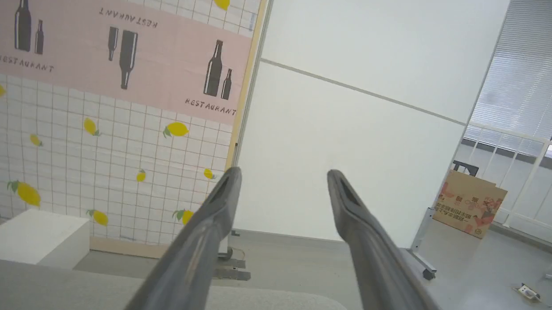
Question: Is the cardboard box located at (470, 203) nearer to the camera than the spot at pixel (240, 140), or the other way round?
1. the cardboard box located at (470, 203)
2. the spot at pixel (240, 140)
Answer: 2.

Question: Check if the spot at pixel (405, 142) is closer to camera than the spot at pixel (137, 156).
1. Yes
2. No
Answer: 2.

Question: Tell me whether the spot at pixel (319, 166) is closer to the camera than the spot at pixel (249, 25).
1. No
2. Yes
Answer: 1.

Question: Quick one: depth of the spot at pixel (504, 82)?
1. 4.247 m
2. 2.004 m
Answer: 2.

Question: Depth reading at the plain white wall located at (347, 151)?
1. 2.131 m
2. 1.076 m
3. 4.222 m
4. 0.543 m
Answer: 2.

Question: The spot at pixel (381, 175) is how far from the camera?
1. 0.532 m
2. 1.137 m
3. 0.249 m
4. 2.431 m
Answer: 2.

